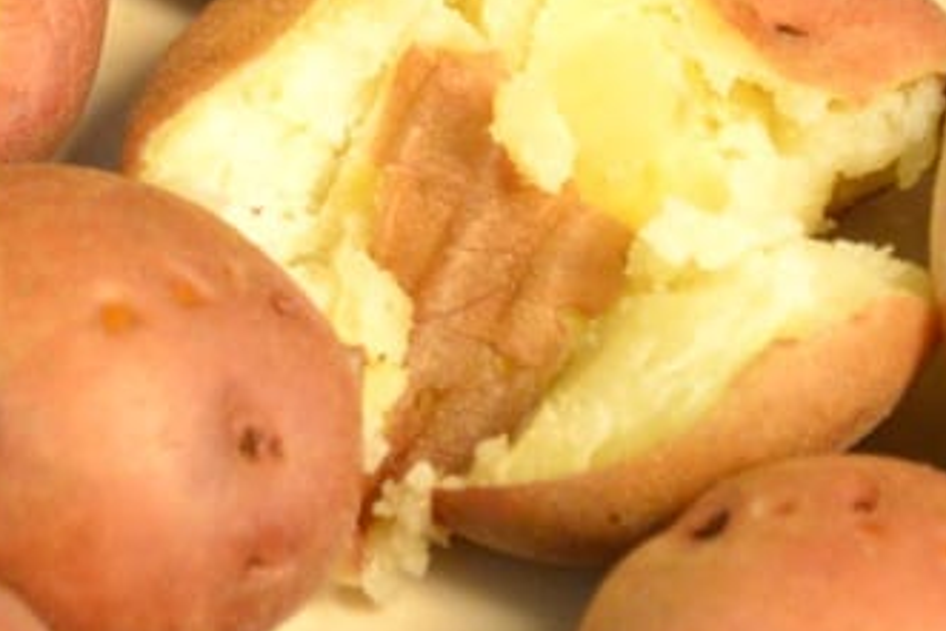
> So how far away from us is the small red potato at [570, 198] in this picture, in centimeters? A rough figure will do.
40
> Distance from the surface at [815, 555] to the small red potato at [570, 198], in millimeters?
49
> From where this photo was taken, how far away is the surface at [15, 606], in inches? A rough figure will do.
14
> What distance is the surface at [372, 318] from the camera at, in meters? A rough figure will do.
0.40
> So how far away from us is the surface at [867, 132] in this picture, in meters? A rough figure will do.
0.41
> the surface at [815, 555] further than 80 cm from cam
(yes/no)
No
